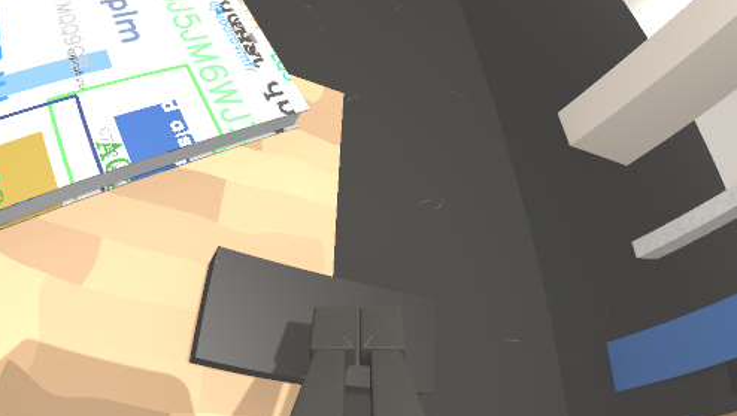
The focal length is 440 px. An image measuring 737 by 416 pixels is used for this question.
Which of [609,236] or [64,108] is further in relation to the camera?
[609,236]

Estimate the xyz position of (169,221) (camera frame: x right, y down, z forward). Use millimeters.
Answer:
(-71, 6, 147)

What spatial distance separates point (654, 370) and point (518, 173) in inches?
33.94

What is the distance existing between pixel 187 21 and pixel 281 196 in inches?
3.45

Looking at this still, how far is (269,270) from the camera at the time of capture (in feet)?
0.456

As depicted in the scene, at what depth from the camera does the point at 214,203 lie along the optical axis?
0.158m

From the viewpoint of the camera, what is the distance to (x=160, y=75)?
0.498ft

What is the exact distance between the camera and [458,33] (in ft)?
0.993

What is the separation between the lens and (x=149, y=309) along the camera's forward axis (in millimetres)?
131

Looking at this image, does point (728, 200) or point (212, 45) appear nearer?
point (212, 45)

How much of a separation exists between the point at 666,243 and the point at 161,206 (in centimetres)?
199.8

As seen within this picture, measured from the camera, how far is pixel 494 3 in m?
2.140

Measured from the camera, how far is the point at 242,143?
0.174 meters

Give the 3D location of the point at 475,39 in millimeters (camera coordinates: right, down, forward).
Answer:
(482, -748, 1831)

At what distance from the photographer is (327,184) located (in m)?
0.187

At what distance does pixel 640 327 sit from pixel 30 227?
1.948 metres

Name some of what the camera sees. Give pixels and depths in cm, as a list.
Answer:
- book (35,90): 12.2 cm
- block (278,316): 13.4 cm
